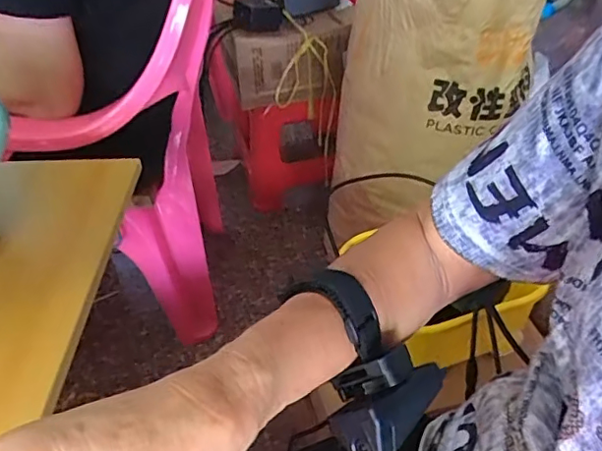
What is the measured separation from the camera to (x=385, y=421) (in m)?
0.27

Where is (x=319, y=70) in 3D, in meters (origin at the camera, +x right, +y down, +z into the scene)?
(0.038, -0.320, 1.137)

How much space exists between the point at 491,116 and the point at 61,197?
621 mm

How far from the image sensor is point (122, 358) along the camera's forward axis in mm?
991

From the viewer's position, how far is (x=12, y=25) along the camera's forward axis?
0.58m

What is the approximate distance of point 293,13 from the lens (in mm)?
1131

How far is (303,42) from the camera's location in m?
1.09

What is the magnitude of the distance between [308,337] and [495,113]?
2.248ft

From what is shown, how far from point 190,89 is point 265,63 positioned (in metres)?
0.35

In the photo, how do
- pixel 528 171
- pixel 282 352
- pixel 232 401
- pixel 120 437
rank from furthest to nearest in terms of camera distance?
1. pixel 528 171
2. pixel 282 352
3. pixel 232 401
4. pixel 120 437

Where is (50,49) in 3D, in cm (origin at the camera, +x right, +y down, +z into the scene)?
(-27.7, -19.5, 61.5)

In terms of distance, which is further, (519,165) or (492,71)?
(492,71)

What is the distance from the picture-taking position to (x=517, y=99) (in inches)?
33.68

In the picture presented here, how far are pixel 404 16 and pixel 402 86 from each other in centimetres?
10.4

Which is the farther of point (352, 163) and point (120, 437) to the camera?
point (352, 163)

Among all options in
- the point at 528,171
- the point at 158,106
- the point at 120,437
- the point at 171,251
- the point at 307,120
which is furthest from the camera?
the point at 307,120

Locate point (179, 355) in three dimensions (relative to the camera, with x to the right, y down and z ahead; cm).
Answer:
(-22.3, 23.8, 99.9)

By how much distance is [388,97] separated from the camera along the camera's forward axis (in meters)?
0.88

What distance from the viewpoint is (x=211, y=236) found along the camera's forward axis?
1229mm

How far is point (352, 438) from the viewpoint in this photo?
273mm

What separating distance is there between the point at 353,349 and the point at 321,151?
3.314ft

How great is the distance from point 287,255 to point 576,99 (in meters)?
0.95

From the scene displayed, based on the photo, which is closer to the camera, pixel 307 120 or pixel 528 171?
pixel 528 171
